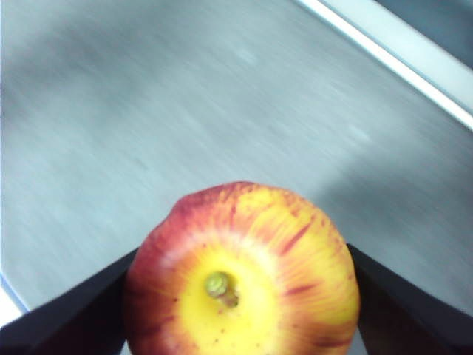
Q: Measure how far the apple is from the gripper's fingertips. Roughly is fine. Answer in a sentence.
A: The gap is 4 centimetres.
